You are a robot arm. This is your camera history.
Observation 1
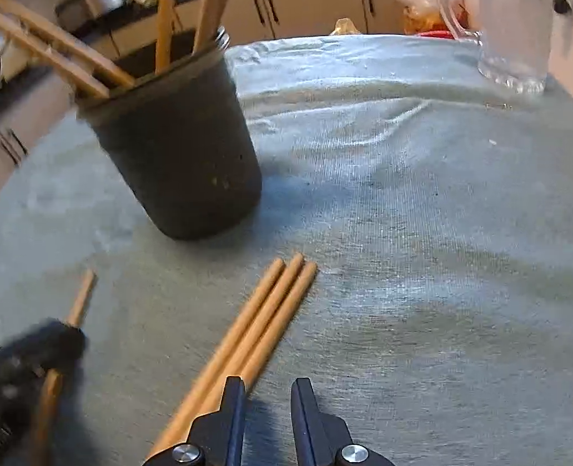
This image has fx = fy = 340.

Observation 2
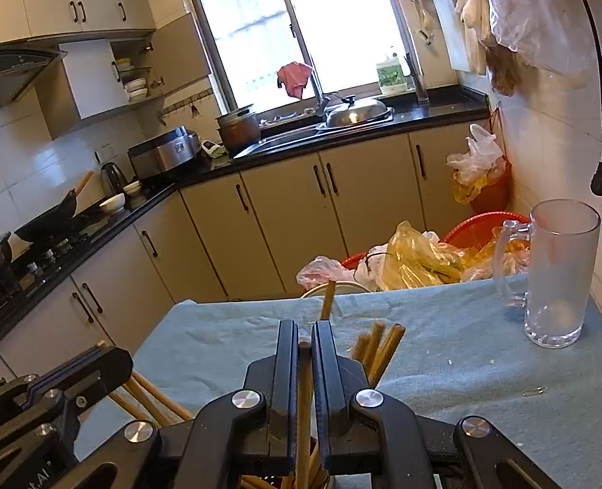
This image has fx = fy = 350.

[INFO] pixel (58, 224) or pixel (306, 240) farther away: Pixel (306, 240).
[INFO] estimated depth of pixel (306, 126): 170.4 cm.
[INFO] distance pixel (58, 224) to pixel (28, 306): 44.7 cm.
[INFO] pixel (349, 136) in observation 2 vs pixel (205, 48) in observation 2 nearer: Pixel (349, 136) in observation 2.
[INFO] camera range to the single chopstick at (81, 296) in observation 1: 17.9 cm.
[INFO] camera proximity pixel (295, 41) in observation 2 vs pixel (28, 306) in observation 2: Pixel (28, 306) in observation 2.
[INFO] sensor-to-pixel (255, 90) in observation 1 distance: 30.8 cm.
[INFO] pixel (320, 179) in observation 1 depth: 20.4 cm.
